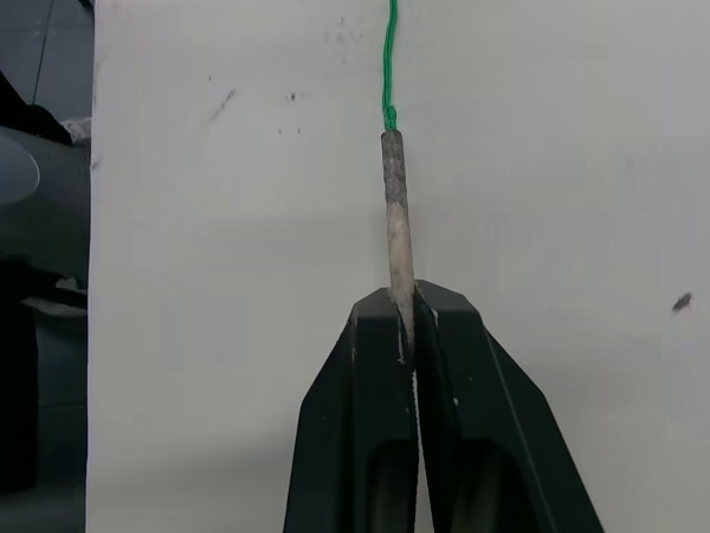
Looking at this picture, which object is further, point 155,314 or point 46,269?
point 46,269

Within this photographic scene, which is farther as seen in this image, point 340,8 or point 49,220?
point 49,220

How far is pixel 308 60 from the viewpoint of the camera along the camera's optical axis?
16.6cm

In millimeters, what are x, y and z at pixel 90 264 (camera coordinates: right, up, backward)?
(-80, 1, -139)

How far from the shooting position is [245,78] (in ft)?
0.540

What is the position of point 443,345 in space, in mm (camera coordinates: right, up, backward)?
(13, -12, -71)

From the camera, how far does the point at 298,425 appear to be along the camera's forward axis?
0.215 feet

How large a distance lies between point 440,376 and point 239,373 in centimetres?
7.3

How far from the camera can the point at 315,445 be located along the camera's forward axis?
0.204 feet

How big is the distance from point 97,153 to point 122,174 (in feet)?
0.043

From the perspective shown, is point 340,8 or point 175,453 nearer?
point 175,453

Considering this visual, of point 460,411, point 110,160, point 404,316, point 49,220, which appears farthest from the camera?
point 49,220

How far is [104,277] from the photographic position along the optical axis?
0.137 meters

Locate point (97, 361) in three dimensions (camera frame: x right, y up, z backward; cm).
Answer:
(-7.1, -2.6, -12.7)

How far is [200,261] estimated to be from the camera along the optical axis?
0.453ft

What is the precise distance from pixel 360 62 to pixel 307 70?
0.063ft

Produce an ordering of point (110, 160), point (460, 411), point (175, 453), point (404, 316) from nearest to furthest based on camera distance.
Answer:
point (460, 411)
point (404, 316)
point (175, 453)
point (110, 160)

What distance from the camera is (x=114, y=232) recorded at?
0.466ft

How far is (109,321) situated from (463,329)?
4.14 inches

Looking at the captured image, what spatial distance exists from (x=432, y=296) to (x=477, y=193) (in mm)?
65

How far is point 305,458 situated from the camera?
0.061 m

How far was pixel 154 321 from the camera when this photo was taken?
0.431 feet

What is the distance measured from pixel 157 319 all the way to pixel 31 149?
0.270 metres
